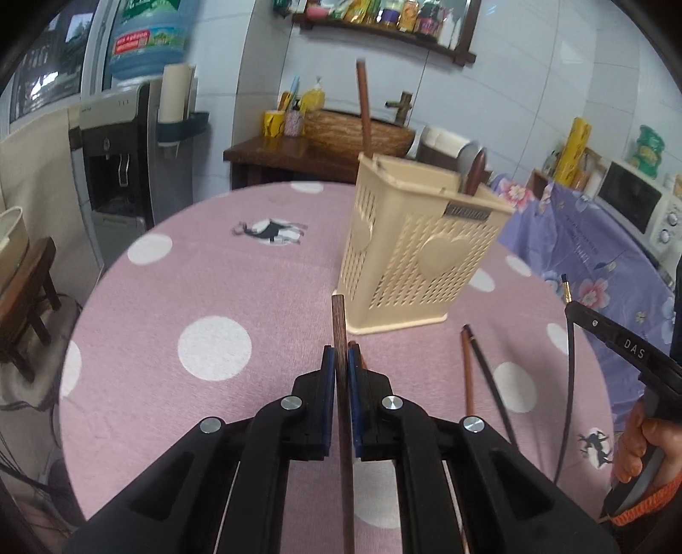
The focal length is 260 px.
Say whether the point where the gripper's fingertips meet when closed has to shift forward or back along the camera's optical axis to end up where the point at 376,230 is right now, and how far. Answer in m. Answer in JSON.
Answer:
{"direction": "forward", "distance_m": 0.052}

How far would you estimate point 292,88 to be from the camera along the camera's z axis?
0.868 m

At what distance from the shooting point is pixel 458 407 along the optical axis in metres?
0.210

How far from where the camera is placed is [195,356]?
198 millimetres

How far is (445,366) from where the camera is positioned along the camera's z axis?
24.4 cm

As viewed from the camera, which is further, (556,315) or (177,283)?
(556,315)

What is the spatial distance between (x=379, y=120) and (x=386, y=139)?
0.304m

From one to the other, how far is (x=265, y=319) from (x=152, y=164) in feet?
2.208

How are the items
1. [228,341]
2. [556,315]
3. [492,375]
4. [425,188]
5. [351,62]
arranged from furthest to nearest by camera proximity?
[351,62], [556,315], [492,375], [228,341], [425,188]

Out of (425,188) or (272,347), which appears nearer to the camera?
(425,188)

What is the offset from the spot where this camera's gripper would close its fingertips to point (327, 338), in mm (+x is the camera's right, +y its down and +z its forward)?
(-13, 15, 115)

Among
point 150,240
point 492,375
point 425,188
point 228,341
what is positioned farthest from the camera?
point 150,240

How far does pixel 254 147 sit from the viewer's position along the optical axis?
724 millimetres

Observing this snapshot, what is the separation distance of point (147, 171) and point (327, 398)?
0.799 metres

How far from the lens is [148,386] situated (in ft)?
0.531

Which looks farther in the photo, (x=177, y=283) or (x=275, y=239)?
(x=275, y=239)

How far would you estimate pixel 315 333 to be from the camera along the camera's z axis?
0.812 ft

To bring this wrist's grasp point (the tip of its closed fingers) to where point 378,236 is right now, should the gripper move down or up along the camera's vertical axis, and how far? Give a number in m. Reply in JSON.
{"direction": "up", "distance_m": 0.070}

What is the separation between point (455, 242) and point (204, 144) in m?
0.886

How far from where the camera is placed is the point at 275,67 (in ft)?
2.449

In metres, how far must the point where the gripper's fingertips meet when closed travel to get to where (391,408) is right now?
0.061

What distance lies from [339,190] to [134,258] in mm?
415

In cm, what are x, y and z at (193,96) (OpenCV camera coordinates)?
(-48.4, -61.9, 57.7)

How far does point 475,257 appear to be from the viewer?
0.227m

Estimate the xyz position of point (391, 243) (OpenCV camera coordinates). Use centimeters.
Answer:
(3.6, -3.1, 18.5)

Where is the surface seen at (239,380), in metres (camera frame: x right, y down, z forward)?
(-0.084, 0.077, 0.193)

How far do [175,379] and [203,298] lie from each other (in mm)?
97
